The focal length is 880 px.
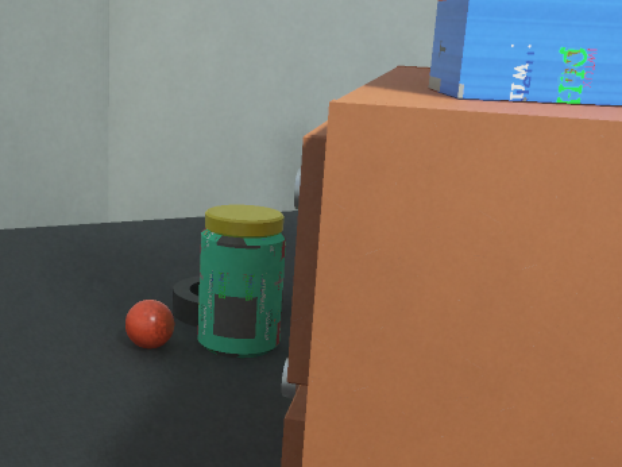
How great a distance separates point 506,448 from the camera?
0.34 m

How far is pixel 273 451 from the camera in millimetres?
586

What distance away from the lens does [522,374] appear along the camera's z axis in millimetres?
332

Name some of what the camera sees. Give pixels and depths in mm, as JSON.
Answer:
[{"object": "ball", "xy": [150, 324], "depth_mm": 733}, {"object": "jar", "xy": [240, 280], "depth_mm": 727}]

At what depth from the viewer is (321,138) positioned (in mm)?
343

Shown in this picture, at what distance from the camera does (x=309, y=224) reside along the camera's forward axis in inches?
13.81

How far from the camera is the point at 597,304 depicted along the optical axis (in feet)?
1.06

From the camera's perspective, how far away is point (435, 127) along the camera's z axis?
318mm
